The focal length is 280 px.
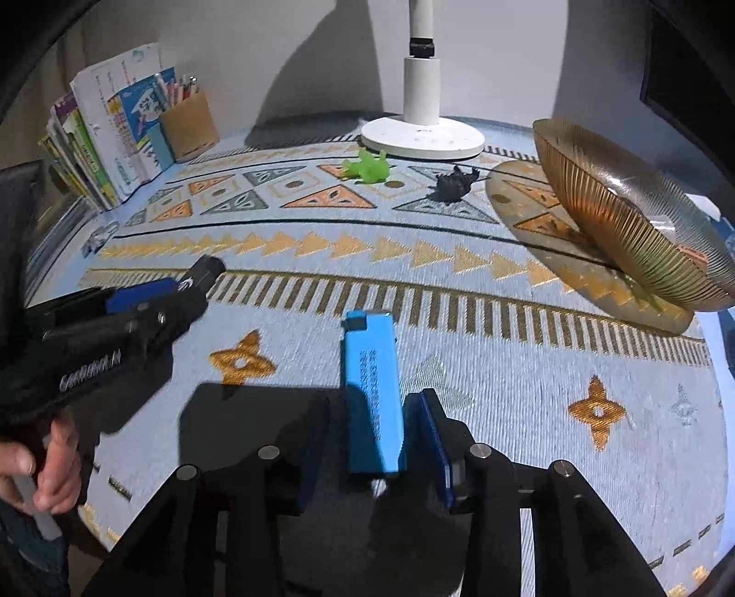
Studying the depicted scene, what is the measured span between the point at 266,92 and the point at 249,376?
485 mm

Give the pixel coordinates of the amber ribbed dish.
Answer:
[620,221]

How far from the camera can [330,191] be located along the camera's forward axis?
0.235 m

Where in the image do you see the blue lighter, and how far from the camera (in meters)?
(371, 395), 0.117 meters

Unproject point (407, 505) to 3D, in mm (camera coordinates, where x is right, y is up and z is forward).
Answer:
(16, -75, 101)

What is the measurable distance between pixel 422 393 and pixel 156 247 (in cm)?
28.1

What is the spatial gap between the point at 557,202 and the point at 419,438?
26.2 centimetres

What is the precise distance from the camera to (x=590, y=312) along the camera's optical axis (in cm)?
14.7

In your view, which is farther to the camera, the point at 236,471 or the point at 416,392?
the point at 416,392

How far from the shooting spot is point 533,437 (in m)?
0.111

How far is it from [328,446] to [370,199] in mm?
192

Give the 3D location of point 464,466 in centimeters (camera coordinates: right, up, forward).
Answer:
(2.7, -4.0, 7.1)

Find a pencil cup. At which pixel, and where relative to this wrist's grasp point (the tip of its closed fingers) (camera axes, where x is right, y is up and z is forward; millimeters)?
(189, 124), offset (-319, 389, 197)

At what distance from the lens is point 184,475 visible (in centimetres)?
5.8

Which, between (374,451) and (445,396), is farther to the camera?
(445,396)

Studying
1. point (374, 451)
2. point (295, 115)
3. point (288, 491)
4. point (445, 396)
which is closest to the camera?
point (288, 491)

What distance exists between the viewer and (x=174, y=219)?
9.65 inches

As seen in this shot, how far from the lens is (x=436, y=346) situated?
0.465 feet

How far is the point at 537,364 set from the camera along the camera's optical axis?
13.1cm

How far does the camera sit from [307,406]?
0.421ft
